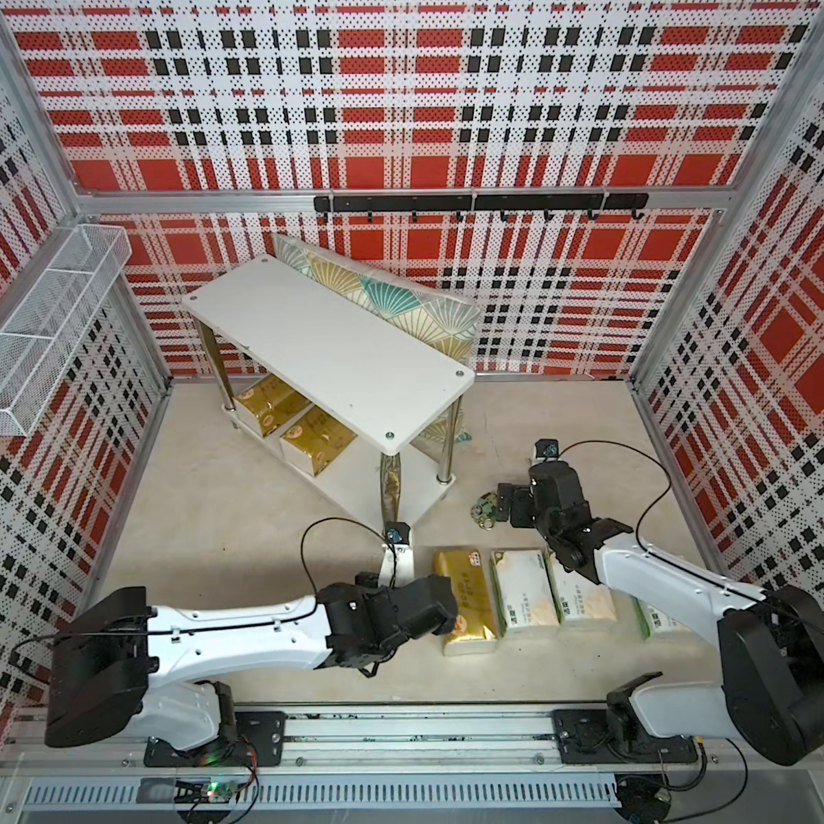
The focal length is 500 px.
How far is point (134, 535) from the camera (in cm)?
98.0
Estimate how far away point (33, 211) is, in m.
0.830
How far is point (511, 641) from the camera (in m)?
0.842
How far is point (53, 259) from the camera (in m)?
0.820
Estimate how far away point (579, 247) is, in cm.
102.2
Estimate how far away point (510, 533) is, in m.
0.982
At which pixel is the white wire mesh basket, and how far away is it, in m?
(3, 392), 0.698 m
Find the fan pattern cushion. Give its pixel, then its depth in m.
(451, 328), 0.811 m
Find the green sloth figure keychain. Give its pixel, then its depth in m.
(485, 512), 0.981 m
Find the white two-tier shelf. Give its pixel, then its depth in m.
(356, 408), 0.717 m
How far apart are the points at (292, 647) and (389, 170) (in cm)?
78.9
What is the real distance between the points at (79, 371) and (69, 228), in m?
0.255
